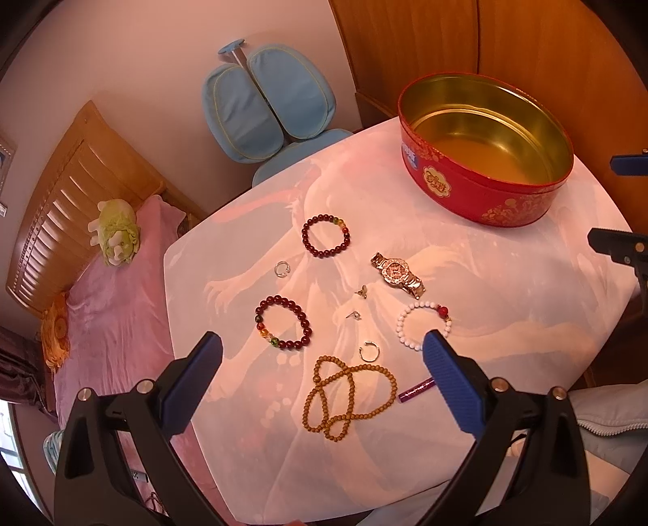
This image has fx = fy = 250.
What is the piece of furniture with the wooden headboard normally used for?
Sleeping
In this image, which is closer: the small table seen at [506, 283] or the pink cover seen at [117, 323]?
small table
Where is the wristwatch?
It is lying on the table, among the jewellery.
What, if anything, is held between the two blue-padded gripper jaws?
The gripper isn't holding anything.
